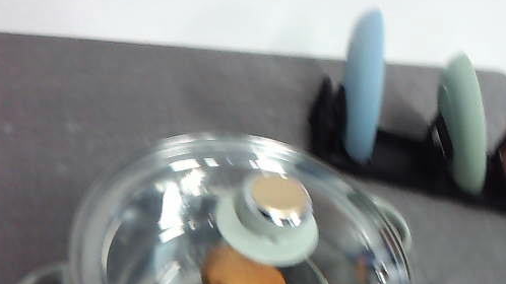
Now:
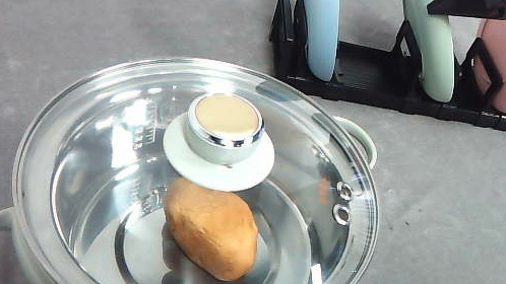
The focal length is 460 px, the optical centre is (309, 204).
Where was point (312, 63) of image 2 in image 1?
[350, 147]
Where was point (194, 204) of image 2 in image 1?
[233, 273]
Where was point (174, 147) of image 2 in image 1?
[225, 218]
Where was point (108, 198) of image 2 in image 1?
[148, 258]
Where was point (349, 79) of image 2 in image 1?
[381, 163]
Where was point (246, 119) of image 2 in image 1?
[296, 199]
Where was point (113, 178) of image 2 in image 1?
[156, 239]
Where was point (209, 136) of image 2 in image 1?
[260, 212]
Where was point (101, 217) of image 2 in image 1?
[139, 276]
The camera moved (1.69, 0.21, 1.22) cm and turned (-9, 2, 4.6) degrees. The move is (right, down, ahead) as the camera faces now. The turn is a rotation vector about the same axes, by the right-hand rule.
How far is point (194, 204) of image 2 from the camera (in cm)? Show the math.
In image 1: (233, 273)
Lens distortion: small
Without the rotation = (233, 273) rotated by (9, -2, -4.6) degrees = (220, 207)
Shift in x = 220 - 194 = 26 px
Pixels from centre = 220 - 309 = -89 px
Depth = (focal length × move right - pixels from centre × move ahead) / shift = (460 × 1.69 - (-89) × 1.22) / 26 = (777.4 - (-108.58)) / 26 = 885.98 / 26 = 34.1 cm
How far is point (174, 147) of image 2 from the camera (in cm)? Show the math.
In image 1: (225, 218)
Lens distortion: small
Without the rotation = (225, 218) rotated by (9, -2, -4.6) degrees = (206, 153)
Shift in x = 206 - 174 = 32 px
Pixels from centre = 206 - 309 = -103 px
Depth = (focal length × move right - pixels from centre × move ahead) / shift = (460 × 1.69 - (-103) × 1.22) / 32 = (777.4 - (-125.66)) / 32 = 903.06 / 32 = 28.2 cm
